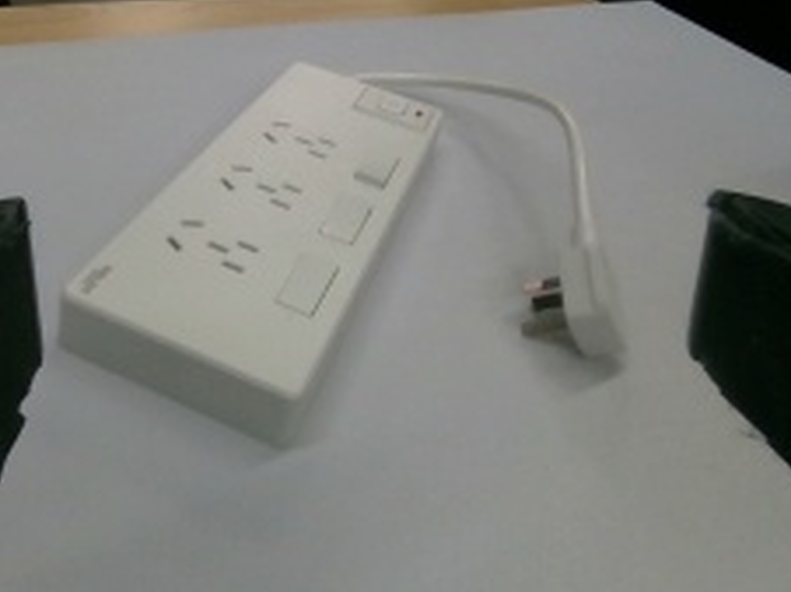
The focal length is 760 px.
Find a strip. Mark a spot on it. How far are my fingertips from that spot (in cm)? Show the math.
Where the fingertips would meet: at (349, 236), depth ≈ 11.4 cm
Strip: at (257, 239), depth ≈ 28.3 cm
Ahead = object depth − fingertip depth = 28.3 − 11.4 = 16.9 cm
Right of the fingertips ≈ -2.0 cm
Down from the fingertips ≈ 1.2 cm
Total distance = √(ahead² + right² + down²) = √(16.9² + (-2.0)² + 1.2²) = 17.1 cm
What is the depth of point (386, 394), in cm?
26.7
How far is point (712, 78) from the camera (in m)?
0.564
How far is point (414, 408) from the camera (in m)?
0.263
